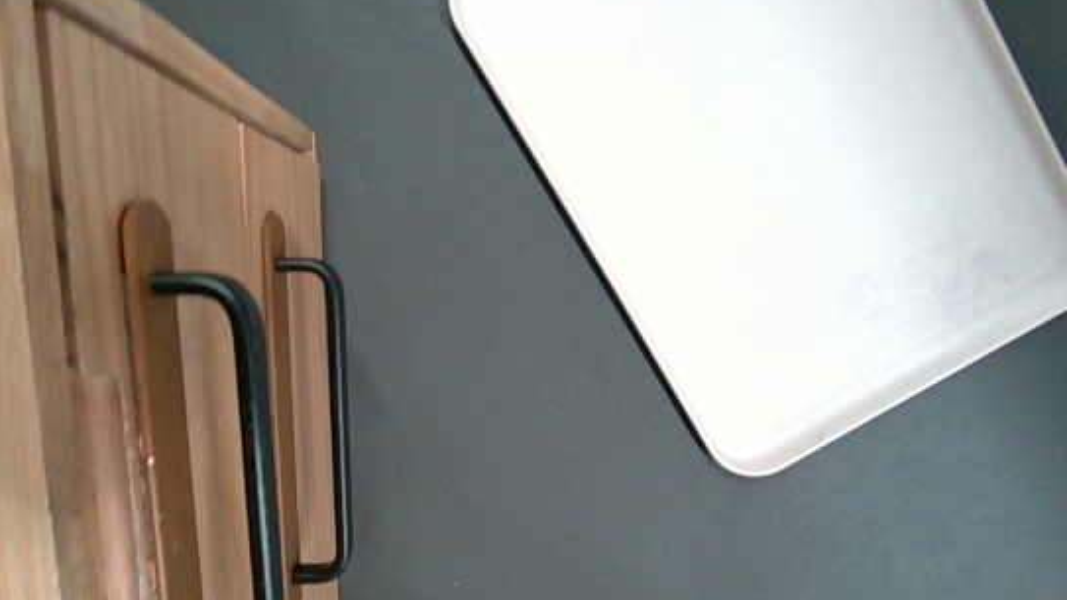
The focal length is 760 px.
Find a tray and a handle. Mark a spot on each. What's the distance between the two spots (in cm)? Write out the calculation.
Tray: pixel (773, 109), depth ≈ 46.7 cm
Handle: pixel (335, 300), depth ≈ 37.8 cm
Gap across the image ≈ 28.9 cm
Depth gap = 46.7 − 37.8 = 8.9 cm
Straight-line distance = √(gap across the image² + depth gap²) = √(28.9² + 8.9²) = 30.2 cm
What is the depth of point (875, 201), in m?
0.474
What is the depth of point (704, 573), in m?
0.526
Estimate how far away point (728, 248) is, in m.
0.484
